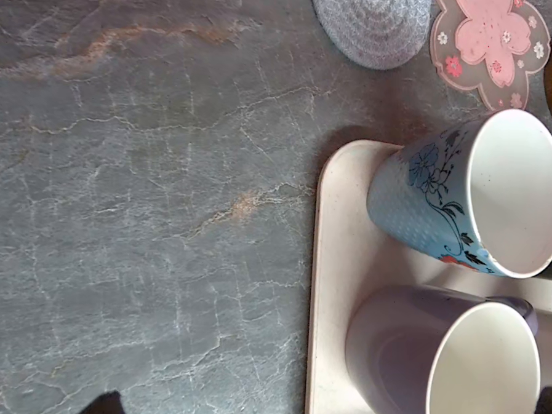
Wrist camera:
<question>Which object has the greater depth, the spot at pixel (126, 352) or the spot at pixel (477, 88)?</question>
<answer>The spot at pixel (477, 88)</answer>
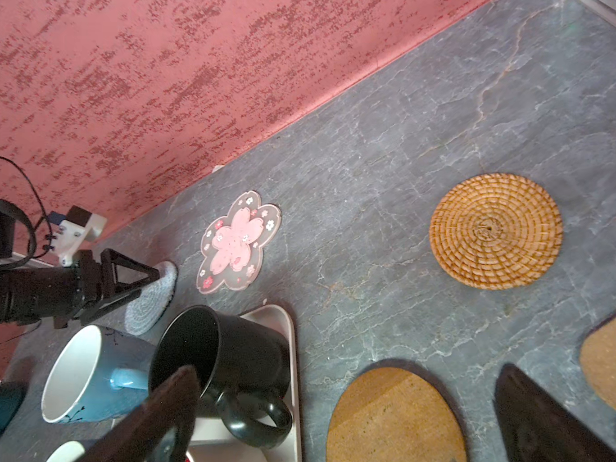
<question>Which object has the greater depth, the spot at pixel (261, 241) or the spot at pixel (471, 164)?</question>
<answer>The spot at pixel (261, 241)</answer>
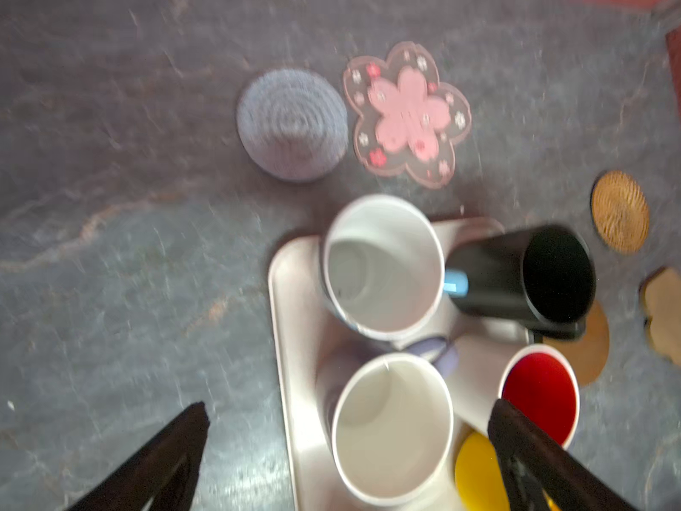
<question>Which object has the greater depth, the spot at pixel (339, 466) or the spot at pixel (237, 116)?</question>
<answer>The spot at pixel (237, 116)</answer>
